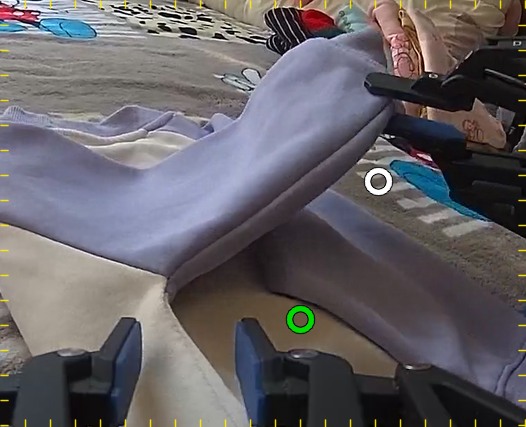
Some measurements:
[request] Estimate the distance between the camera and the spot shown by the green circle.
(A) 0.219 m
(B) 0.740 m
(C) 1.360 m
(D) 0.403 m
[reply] (A)
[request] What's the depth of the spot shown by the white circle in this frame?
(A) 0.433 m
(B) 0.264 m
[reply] (A)
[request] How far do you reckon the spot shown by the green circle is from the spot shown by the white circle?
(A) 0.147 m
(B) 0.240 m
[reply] (B)
